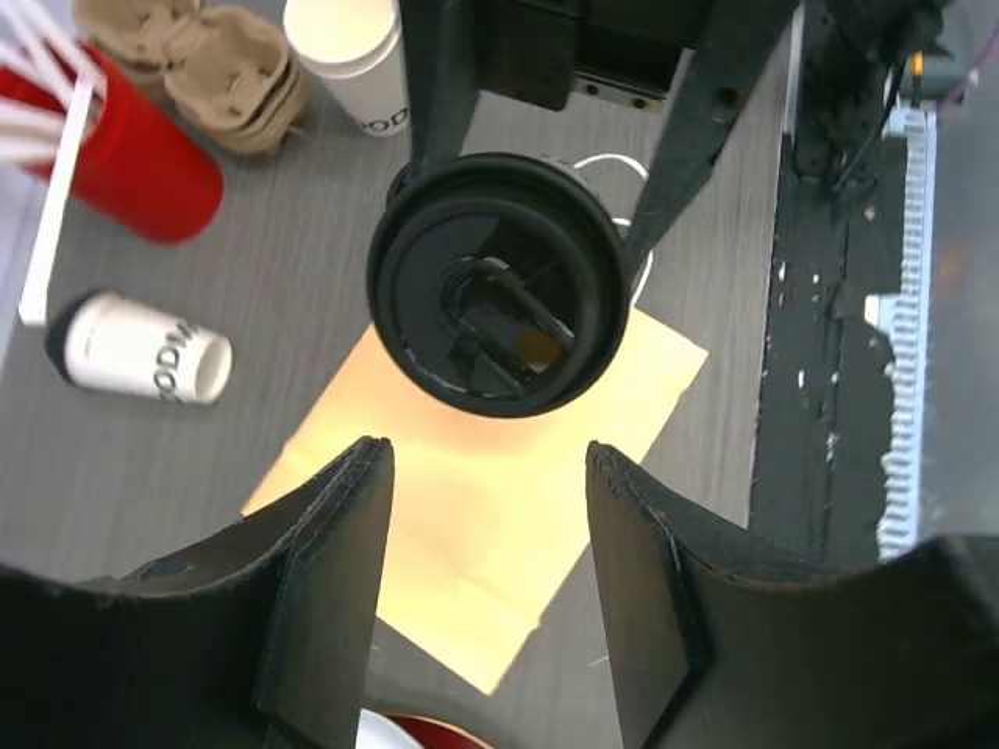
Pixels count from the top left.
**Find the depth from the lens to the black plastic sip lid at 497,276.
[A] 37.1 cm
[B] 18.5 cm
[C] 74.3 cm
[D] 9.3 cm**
[B] 18.5 cm

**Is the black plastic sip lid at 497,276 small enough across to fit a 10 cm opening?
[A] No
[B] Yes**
[B] Yes

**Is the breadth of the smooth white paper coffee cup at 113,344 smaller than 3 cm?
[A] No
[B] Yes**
[A] No

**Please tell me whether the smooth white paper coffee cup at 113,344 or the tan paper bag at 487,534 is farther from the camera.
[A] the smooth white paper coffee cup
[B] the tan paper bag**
[A] the smooth white paper coffee cup

